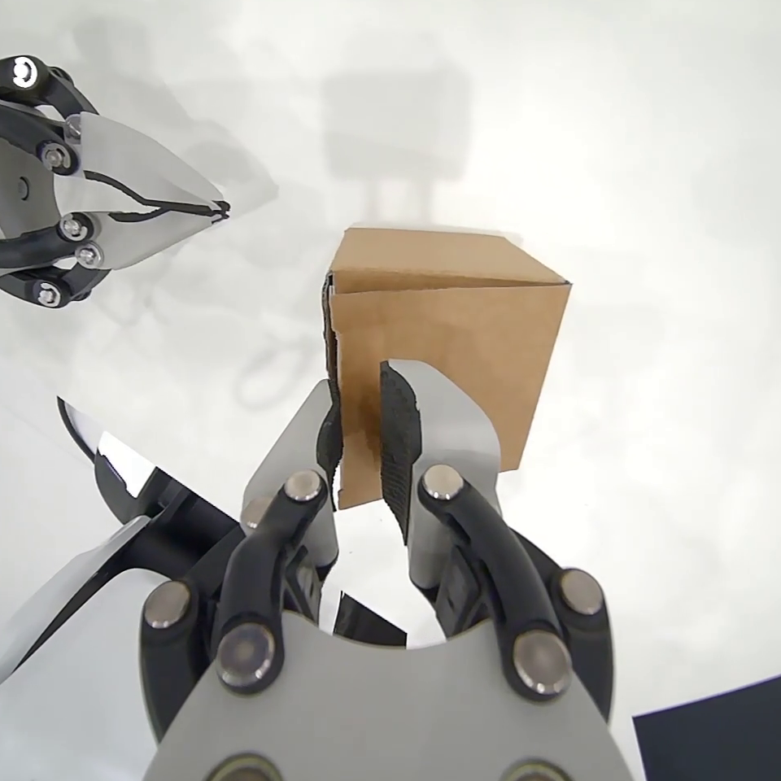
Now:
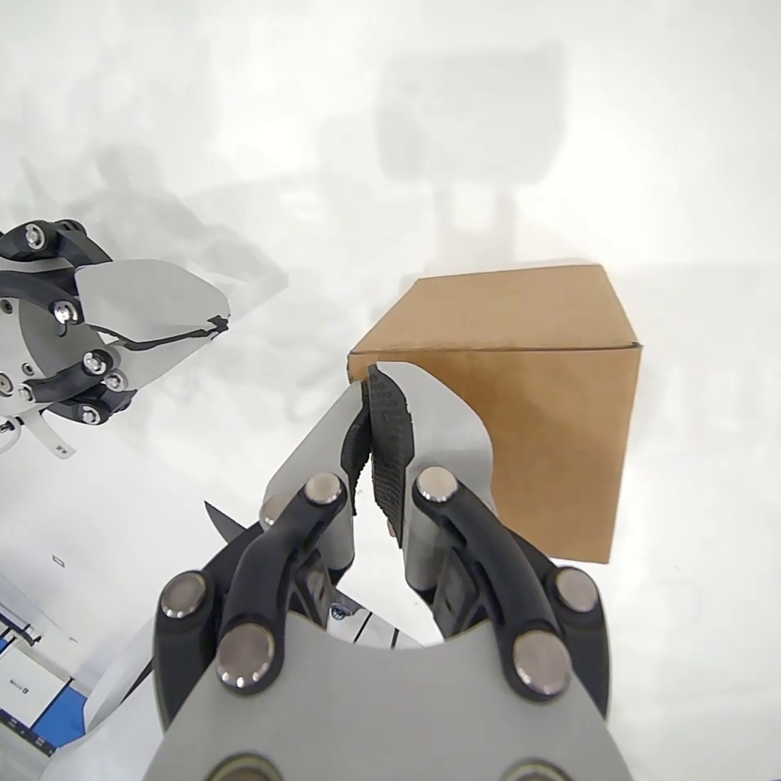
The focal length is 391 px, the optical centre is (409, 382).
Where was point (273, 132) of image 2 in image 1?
[294, 33]
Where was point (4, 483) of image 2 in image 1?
out of view
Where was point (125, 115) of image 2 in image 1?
out of view
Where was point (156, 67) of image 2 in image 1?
out of view
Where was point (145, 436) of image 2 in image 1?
[65, 364]
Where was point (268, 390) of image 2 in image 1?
[234, 315]
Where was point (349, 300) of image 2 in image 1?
[343, 222]
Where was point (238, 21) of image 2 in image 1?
out of view
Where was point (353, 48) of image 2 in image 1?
out of view
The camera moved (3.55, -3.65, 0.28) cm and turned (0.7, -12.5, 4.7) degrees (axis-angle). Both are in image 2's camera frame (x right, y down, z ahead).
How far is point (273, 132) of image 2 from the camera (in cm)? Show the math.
Match in image 1: (294, 33)
Lens distortion: too large to triangulate
Estimated depth ≈ 17.3 cm
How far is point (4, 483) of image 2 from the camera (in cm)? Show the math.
Match in image 1: out of view, so can't triangulate
Estimated depth ≈ 209.1 cm
